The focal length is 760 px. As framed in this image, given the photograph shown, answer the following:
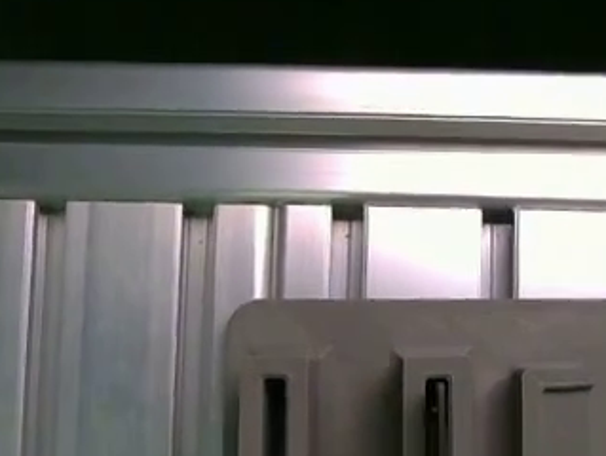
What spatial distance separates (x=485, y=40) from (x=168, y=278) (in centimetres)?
88.7

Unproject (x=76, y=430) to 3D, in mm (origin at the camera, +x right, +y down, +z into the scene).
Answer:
(-58, 52, 196)

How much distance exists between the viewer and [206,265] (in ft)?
0.66

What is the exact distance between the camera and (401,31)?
101.5 cm

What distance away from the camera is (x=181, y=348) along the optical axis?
0.20 metres

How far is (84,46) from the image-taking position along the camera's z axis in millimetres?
1058

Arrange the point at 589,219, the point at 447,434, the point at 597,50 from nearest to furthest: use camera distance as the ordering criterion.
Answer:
1. the point at 447,434
2. the point at 589,219
3. the point at 597,50

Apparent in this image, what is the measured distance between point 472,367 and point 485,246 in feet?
0.11

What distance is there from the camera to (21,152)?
21.0cm

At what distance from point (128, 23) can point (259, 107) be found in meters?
0.91

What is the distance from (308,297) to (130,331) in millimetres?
47

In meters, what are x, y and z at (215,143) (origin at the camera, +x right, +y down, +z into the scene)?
(-0.022, -0.022, 0.206)

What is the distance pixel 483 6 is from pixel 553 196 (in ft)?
2.89

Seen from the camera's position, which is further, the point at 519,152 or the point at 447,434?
the point at 519,152

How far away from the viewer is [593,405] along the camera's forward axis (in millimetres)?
177

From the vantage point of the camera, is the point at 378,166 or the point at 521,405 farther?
the point at 378,166

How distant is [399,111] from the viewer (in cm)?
20.1

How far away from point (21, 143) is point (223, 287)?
6.6cm

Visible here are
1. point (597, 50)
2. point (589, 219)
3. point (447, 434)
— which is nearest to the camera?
point (447, 434)

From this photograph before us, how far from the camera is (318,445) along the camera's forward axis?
7.06 inches

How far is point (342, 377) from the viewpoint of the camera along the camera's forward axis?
18.6 centimetres

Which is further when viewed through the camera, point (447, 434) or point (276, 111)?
point (276, 111)

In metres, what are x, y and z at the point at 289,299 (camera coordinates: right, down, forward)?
(-0.003, 0.018, 0.191)
